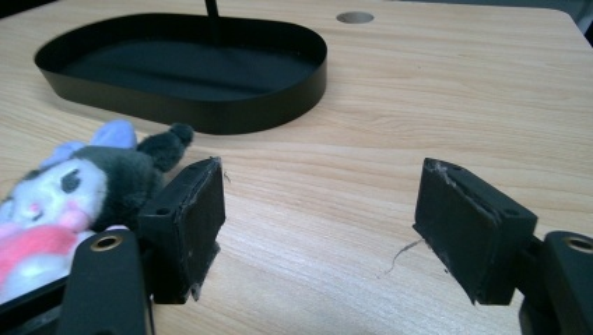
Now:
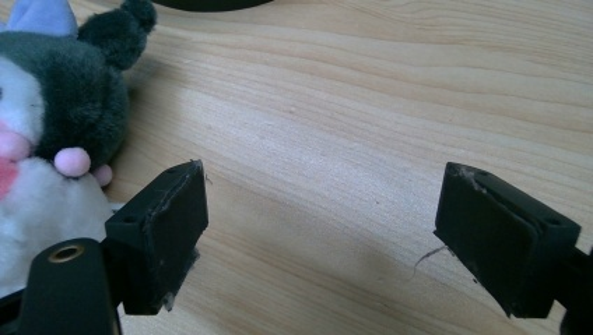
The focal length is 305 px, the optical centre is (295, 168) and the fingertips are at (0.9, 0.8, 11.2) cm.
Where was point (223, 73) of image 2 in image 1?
[241, 177]
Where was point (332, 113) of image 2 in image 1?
[332, 204]
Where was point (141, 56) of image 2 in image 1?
[179, 163]
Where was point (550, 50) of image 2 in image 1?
[511, 149]
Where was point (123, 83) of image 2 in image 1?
[163, 181]
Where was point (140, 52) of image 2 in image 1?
[178, 159]
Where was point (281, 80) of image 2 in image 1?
[289, 180]
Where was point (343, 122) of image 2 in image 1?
[342, 210]
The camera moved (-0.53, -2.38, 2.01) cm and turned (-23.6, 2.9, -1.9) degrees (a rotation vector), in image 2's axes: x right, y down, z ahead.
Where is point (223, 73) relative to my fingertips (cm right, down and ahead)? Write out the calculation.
Match in image 1: (241, 177)
Lens distortion: small
Corrected for the turn = (241, 177) rotated by (23.6, -2.9, 1.9) degrees = (222, 42)
Shift in y = 42 − 73 = -31 px
Pixels from centre = 42 − 168 = -126 px
Depth = (focal length × move down − pixels from centre × move ahead) ÷ shift = (305 × (-2.38) − (-126) × 2.01) ÷ (-31) = (-725.9 − (-253.26)) ÷ (-31) = -472.64 ÷ (-31) = 15.2 cm
Right of the camera = (x − centre x) × depth ÷ focal length = (223 − 295) × 15.2 ÷ 305 = -3.6 cm
Down from the camera = (y − centre y) × depth ÷ focal length = (73 − 168) × 15.2 ÷ 305 = -4.7 cm
From the fingertips = (right, down, depth) − fingertips = (-3.6, -4.7, 15.2) − (0.9, 0.8, 11.2) = (-4.5, -5.5, 4.0) cm
Between the fingers? no
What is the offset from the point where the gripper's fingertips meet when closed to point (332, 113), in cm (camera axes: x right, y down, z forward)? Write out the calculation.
Match in image 1: (332, 204)
Lens distortion: small
Corrected for the turn = (332, 204) rotated by (23.6, -2.9, 1.9) degrees = (318, 77)
Shift in y = 77 − 113 = -36 px
Pixels from centre = 77 − 168 = -91 px
Depth = (focal length × move down − pixels from centre × move ahead) ÷ shift = (305 × (-2.38) − (-91) × 2.01) ÷ (-36) = (-725.9 − (-182.91)) ÷ (-36) = -542.99 ÷ (-36) = 15.1 cm
Right of the camera = (x − centre x) × depth ÷ focal length = (332 − 295) × 15.1 ÷ 305 = 1.8 cm
Down from the camera = (y − centre y) × depth ÷ focal length = (113 − 168) × 15.1 ÷ 305 = -2.7 cm
From the fingertips = (right, down, depth) − fingertips = (1.8, -2.7, 15.1) − (0.9, 0.8, 11.2) = (0.9, -3.5, 3.9) cm
Between the fingers? no
